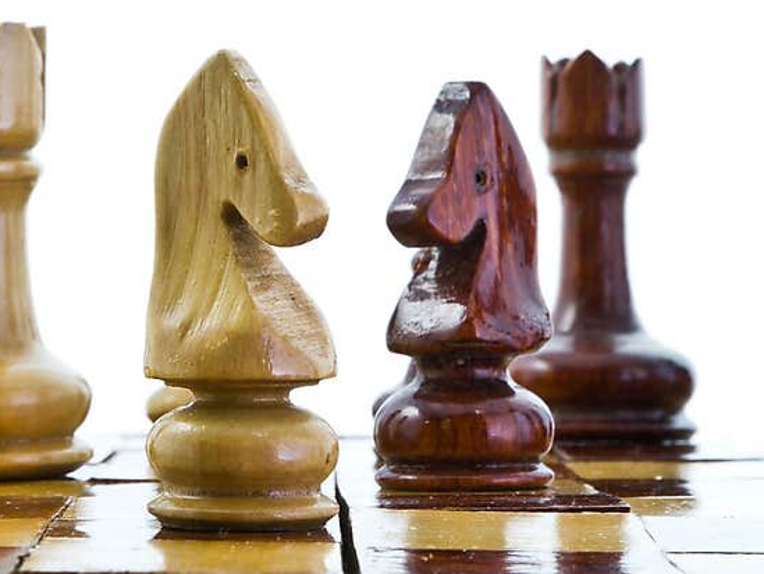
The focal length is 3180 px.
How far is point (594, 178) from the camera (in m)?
0.496
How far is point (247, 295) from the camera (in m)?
0.395
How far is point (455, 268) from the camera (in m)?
0.430
